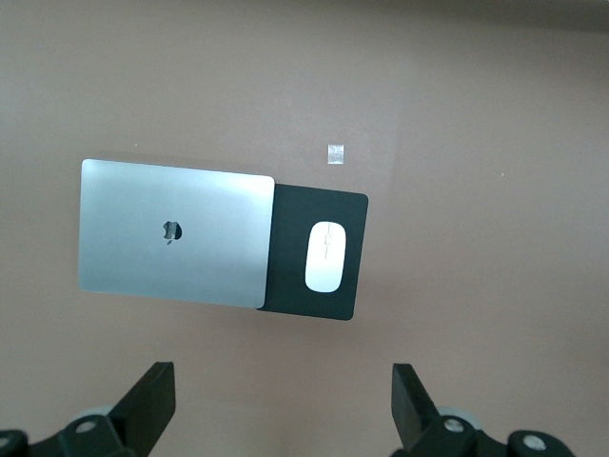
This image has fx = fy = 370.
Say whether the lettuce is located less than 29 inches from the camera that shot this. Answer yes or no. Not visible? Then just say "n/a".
n/a
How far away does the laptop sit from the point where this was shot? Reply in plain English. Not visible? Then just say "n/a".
Roughly 22.9 inches.
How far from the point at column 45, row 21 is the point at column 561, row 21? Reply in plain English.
Looks like 30.9 inches.
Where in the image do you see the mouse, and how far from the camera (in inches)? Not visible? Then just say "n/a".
column 324, row 258, 23.3 inches
